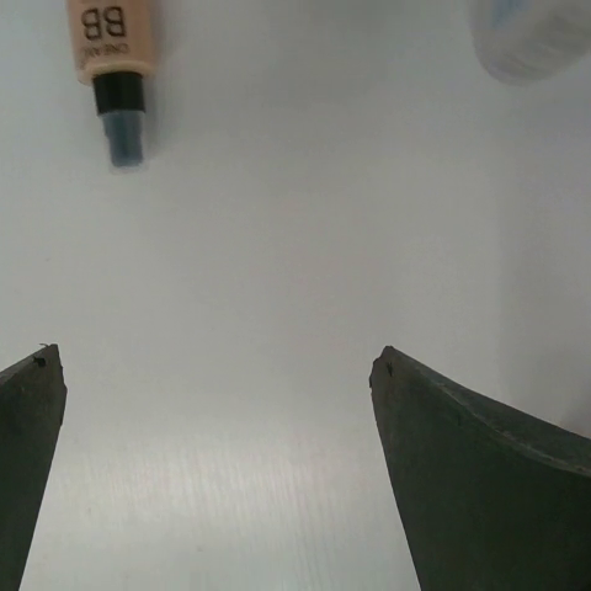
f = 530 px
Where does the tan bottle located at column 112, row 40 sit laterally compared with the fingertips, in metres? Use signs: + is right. -0.046
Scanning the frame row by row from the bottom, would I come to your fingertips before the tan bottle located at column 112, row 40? Yes
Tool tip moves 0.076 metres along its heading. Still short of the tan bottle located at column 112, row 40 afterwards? Yes
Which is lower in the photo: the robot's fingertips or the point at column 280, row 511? The point at column 280, row 511
